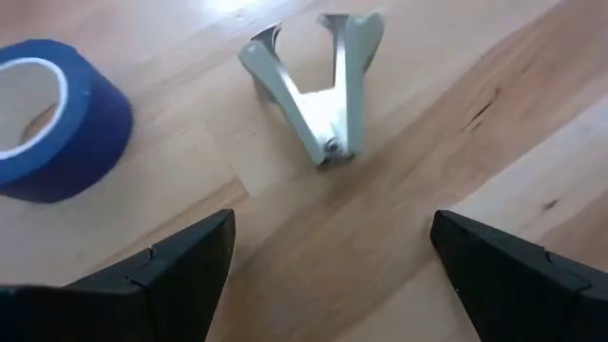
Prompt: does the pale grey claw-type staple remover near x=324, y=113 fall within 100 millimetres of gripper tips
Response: yes

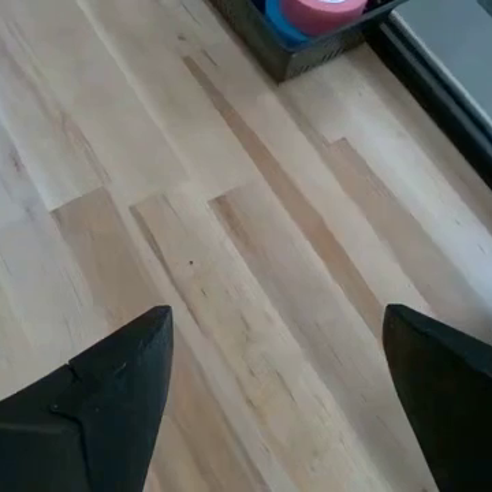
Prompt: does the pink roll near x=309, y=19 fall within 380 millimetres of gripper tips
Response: yes

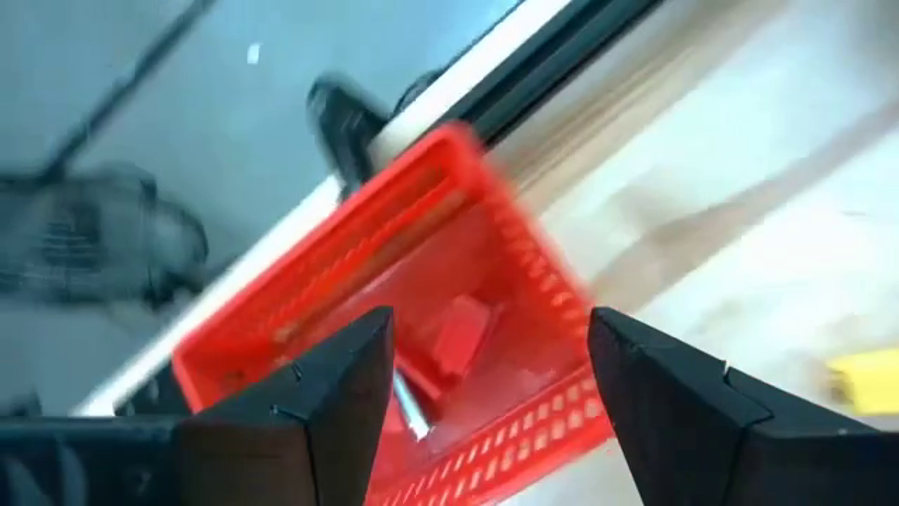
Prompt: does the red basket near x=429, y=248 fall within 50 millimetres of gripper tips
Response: no

